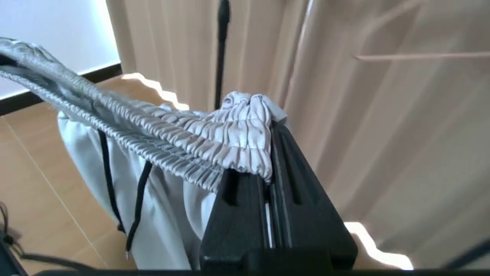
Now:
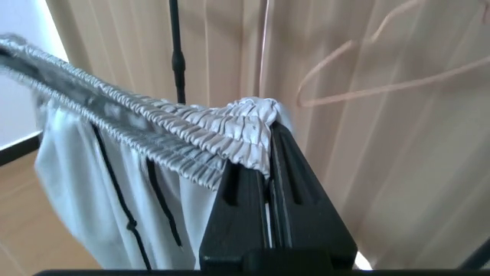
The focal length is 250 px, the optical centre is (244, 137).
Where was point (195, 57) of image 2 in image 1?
[237, 12]
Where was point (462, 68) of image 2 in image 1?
out of view
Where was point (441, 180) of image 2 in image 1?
[472, 172]
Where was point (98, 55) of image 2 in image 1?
[138, 0]
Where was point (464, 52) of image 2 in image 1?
out of view
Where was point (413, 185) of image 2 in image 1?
[440, 174]
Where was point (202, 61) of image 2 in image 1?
[244, 17]
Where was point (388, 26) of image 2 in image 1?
out of view
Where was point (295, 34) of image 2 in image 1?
out of view
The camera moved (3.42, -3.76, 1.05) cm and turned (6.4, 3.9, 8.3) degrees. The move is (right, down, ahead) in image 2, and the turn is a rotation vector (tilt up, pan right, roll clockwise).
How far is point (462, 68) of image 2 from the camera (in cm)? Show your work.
Match in image 1: out of view, so can't triangulate
Depth ≈ 55.6 cm
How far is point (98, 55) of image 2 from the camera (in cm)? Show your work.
Match in image 1: (138, 0)
Lens distortion: small
With the camera's turn undone = (138, 0) rotated by (-6.4, -3.9, -8.3) degrees = (107, 48)
Disparity in x = 107 - 98 = 9 px, too small to triangulate
Depth ≈ 105.7 cm
